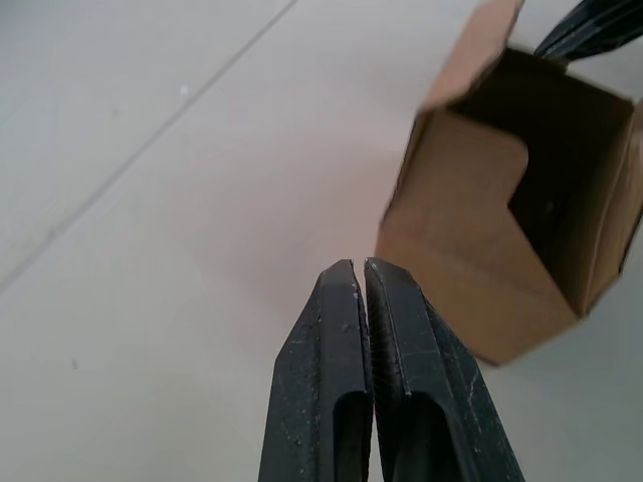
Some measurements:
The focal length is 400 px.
> Find the depth of the spot at pixel x=144, y=132.
roughly 9.3 inches
> So how far away from us is the spot at pixel x=12, y=275 in this picture?
roughly 7.4 inches
> Okay, the spot at pixel x=528, y=252 versus the spot at pixel x=28, y=227: which one's closer to the camera?
the spot at pixel x=528, y=252
> distance from camera to the spot at pixel x=408, y=326?
roughly 2.7 inches
> How far off is the spot at pixel x=354, y=300 from whoever took this picture?
roughly 2.9 inches
> Straight-line distance, the spot at pixel x=354, y=300 to the spot at pixel x=12, y=275?
roughly 7.6 inches
> How much distance separates the camera from the spot at pixel x=260, y=43?
roughly 10.9 inches
> How far would I have to move to get from the spot at pixel x=408, y=326 to the spot at pixel x=28, y=227 in a straight line?
roughly 8.4 inches
